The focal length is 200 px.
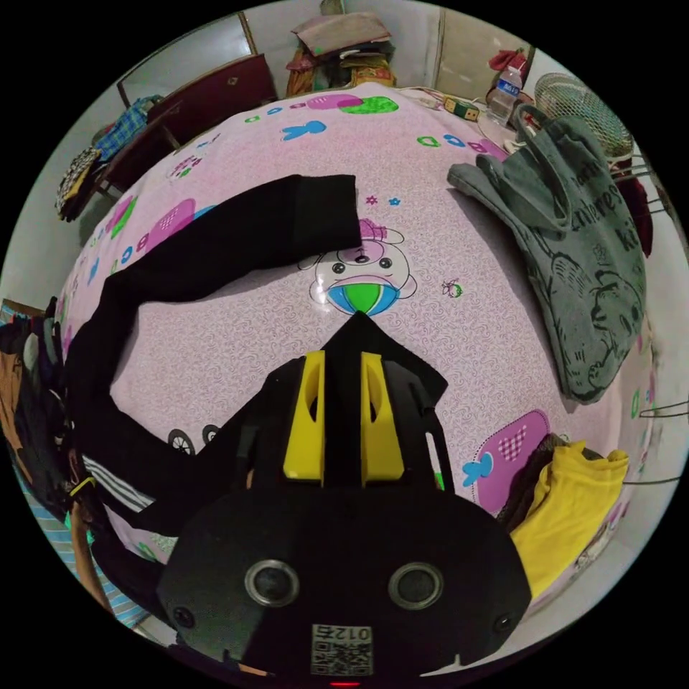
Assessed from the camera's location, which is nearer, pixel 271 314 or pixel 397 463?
pixel 397 463

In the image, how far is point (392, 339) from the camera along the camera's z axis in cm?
18.2

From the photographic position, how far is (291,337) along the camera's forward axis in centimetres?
18.7

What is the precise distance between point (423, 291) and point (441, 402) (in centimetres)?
10.9

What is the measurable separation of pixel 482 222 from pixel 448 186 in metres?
0.068

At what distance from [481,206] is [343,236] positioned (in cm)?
20.5

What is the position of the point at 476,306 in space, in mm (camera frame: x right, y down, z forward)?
(138, -46, 182)

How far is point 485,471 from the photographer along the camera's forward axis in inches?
6.49

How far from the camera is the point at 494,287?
182mm

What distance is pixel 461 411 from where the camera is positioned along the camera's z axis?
0.174 meters

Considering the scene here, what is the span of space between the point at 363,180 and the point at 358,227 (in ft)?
0.332

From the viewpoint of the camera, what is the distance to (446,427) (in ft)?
0.567

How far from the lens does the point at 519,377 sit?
17.2 cm

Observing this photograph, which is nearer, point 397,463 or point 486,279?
point 397,463

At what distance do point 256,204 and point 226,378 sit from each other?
0.194 m

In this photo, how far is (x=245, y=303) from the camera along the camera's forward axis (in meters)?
0.194

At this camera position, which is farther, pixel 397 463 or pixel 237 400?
pixel 237 400

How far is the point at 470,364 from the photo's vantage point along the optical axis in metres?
0.177

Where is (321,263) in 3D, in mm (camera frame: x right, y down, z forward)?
(-22, -87, 192)

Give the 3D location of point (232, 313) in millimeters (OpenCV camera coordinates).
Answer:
(-118, -38, 194)

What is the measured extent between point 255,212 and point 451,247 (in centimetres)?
21.9
